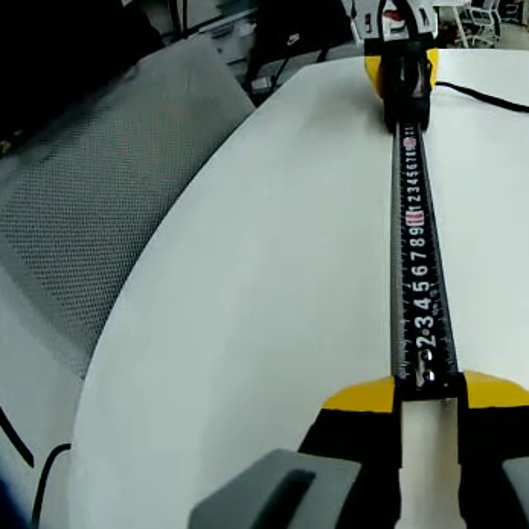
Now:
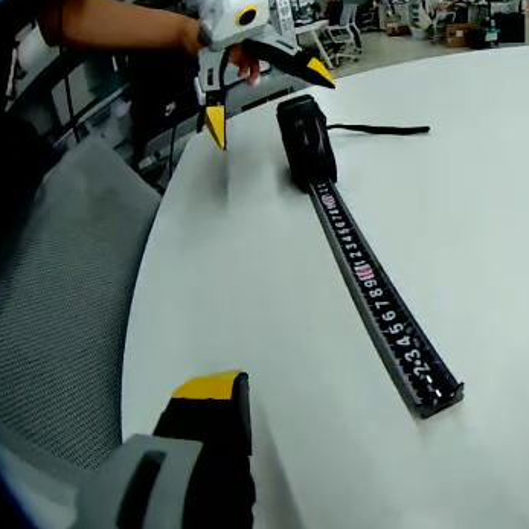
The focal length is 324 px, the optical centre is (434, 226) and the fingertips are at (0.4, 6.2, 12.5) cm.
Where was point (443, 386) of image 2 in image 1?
[440, 369]
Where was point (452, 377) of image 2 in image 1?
[455, 363]
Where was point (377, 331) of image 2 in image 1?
[398, 283]
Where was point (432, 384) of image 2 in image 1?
[428, 363]
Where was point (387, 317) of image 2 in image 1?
[417, 272]
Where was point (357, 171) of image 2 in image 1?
[452, 130]
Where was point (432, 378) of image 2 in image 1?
[432, 356]
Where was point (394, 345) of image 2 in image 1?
[409, 303]
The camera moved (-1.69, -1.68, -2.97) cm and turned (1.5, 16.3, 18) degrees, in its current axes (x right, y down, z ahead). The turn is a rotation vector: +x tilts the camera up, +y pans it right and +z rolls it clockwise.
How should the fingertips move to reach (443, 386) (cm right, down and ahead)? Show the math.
In image 1: (440, 369)
Lens distortion: large, but it mostly cancels out here
Corrected for the turn = (440, 369) rotated by (-1.5, -16.3, -18) degrees = (394, 387)
Parallax in x = 394 - 443 = -49 px
Pixels from centre = 394 - 434 = -40 px
Depth = (focal length * move right - pixels from centre * move ahead) / parallax = (324 * (-1.69) - (-40) * (-2.97)) / (-49) = (-547.56 - 118.8) / (-49) = -666.36 / (-49) = 13.6 cm
Right of the camera ≈ 0.4 cm
Down from the camera ≈ 7.4 cm
Offset = (right, down, depth) - fingertips = (0.4, 7.4, 13.6) - (0.4, 6.2, 12.5) = (0.0, 1.2, 1.1) cm
Would the fingertips close on that exact spot? maybe
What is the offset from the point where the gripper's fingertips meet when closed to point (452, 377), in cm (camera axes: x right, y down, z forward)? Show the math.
In image 1: (455, 363)
Lens distortion: large, but it mostly cancels out here
Corrected for the turn = (455, 363) rotated by (-1.5, -16.3, -18) degrees = (407, 375)
Parallax in x = 407 - 452 = -45 px
Pixels from centre = 407 - 434 = -27 px
Depth = (focal length * move right - pixels from centre * move ahead) / parallax = (324 * (-1.69) - (-27) * (-2.97)) / (-45) = (-547.56 - 80.19) / (-45) = -627.75 / (-45) = 13.9 cm
Right of the camera ≈ 0.8 cm
Down from the camera ≈ 7.0 cm
Offset = (right, down, depth) - fingertips = (0.8, 7.0, 13.9) - (0.4, 6.2, 12.5) = (0.4, 0.8, 1.4) cm
Would the fingertips close on that exact spot? maybe
